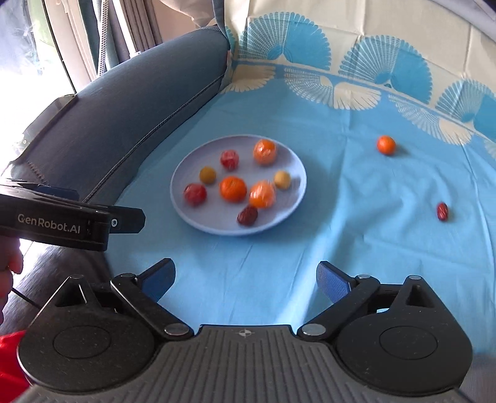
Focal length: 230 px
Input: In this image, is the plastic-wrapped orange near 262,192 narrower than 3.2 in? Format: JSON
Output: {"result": true}
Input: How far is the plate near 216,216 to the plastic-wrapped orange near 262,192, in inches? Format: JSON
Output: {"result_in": 3}
